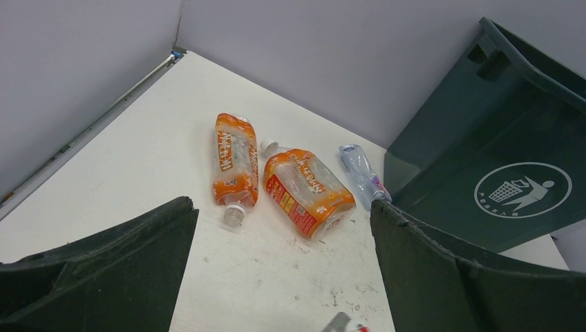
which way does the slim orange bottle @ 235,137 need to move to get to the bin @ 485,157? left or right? Right
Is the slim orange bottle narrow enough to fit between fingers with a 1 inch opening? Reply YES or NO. NO
